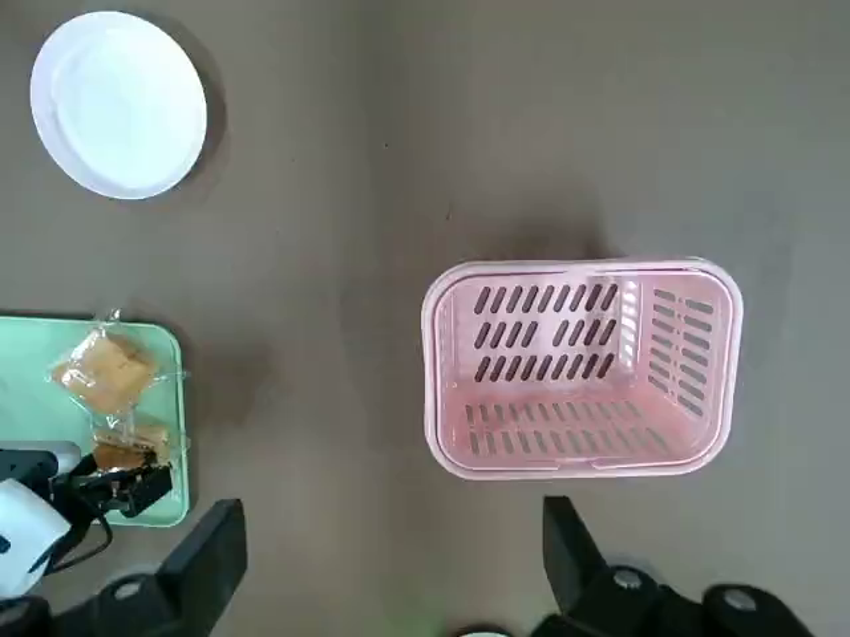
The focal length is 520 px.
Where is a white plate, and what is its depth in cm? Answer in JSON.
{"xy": [116, 92], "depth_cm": 54.3}
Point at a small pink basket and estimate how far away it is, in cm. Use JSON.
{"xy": [579, 368], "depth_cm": 60.7}
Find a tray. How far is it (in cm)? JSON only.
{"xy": [36, 410], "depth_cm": 62.8}
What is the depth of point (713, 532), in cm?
65.3
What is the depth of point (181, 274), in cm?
59.0
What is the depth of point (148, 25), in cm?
51.7
